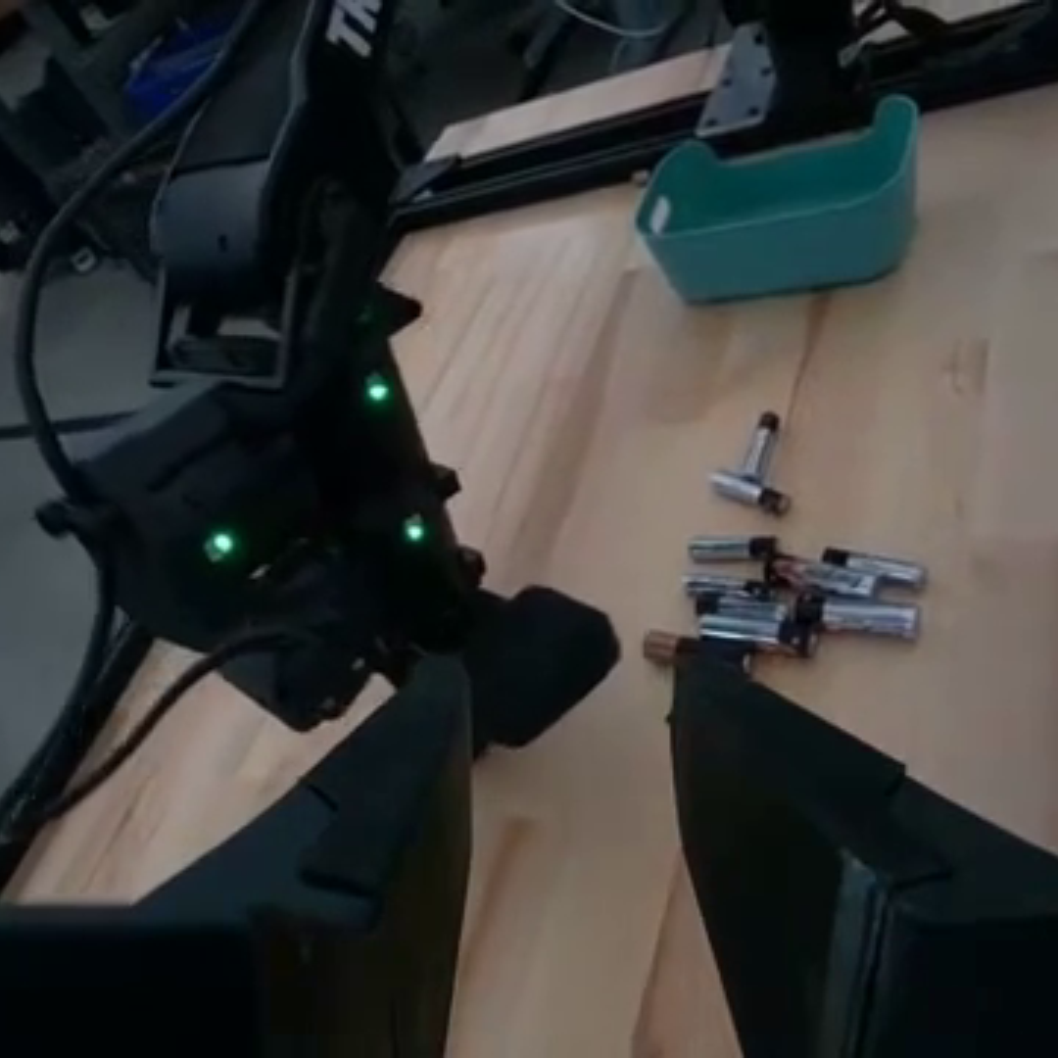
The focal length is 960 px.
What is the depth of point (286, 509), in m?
0.312
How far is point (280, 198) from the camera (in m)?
0.299
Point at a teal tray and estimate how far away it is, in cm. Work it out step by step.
Location: (774, 221)
Endpoints: (645, 241), (912, 181)
Span in pixels = sqrt((912 - 645)**2 + (241 - 181)**2) = 274 px
Actual span ~ 14.3 cm
Distance from the camera = focal length * actual span / span in pixels = 960 * 14.3 / 274 = 50.1 cm
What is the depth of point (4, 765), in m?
2.058
